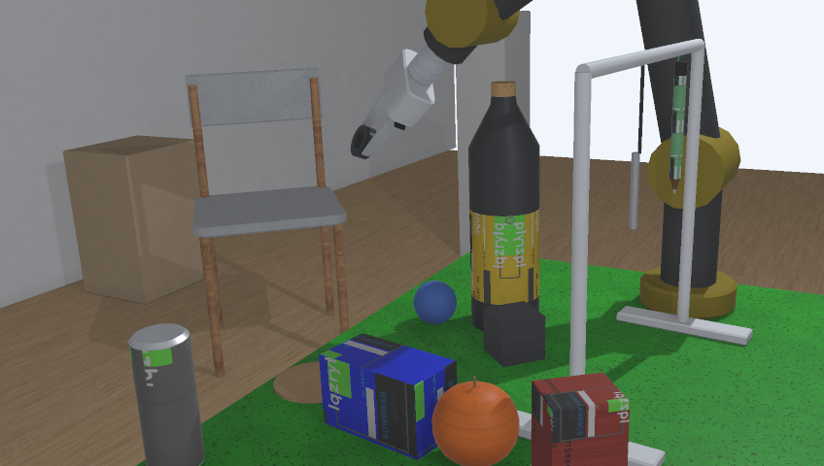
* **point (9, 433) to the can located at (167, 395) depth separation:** 1.422 meters.
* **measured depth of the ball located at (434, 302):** 1.043 meters.
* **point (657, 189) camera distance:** 1.039 meters.
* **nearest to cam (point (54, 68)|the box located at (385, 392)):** The box located at (385, 392).
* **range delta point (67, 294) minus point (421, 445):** 2.411 meters.
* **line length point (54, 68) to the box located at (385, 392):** 2.828 meters.
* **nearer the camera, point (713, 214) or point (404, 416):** Point (404, 416).
